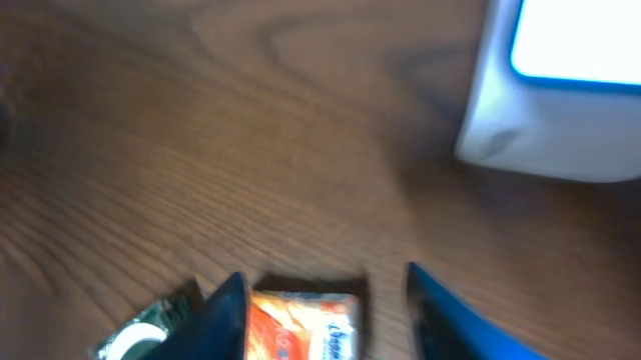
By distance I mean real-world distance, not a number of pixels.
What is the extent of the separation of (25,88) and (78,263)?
191 millimetres

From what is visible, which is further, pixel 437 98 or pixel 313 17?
pixel 313 17

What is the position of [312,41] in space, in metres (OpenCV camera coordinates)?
(-0.003, -0.104, 0.245)

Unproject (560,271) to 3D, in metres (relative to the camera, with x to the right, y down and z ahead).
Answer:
(0.134, 0.051, 0.177)

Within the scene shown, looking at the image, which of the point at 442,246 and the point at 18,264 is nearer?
the point at 442,246

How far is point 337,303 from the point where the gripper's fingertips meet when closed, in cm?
9.3

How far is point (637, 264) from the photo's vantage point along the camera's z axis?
0.169 metres

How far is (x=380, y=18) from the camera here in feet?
0.770

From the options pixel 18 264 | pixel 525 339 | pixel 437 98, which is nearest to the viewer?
pixel 525 339

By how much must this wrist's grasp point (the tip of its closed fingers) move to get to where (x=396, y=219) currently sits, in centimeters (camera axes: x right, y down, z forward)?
(5.0, -0.9, 10.9)

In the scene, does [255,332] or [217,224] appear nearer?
[255,332]

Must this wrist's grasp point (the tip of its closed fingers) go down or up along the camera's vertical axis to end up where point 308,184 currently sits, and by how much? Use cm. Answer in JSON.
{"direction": "up", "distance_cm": 3.1}

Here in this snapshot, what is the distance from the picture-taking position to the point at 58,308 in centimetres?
25.3

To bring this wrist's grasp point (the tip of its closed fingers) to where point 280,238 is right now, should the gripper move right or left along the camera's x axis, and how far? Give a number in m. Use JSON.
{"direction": "left", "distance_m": 0.025}

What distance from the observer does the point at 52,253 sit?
0.266 meters

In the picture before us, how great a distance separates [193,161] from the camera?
0.250m

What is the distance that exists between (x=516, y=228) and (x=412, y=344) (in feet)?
0.458

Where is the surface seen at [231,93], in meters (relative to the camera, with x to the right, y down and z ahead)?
(-0.067, -0.067, 0.254)

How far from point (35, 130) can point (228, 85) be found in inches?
7.86

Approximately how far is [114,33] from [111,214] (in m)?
0.171

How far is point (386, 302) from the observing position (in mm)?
196

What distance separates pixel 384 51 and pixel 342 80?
0.036m

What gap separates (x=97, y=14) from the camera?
311 mm

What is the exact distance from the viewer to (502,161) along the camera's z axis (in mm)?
187

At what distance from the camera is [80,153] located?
11.02 inches

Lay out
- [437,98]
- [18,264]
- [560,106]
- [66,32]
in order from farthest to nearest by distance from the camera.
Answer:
[66,32] → [18,264] → [437,98] → [560,106]

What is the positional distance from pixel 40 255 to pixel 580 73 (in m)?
0.382
